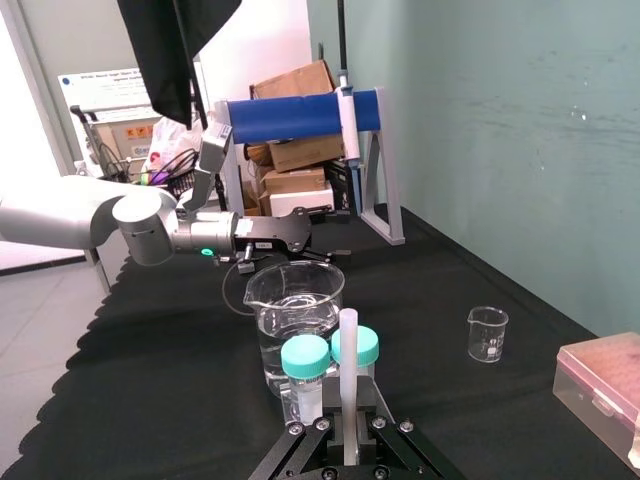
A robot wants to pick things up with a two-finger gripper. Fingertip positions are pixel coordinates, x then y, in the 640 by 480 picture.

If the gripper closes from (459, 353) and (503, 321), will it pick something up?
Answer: Yes

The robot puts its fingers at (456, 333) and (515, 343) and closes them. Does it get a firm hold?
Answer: Yes

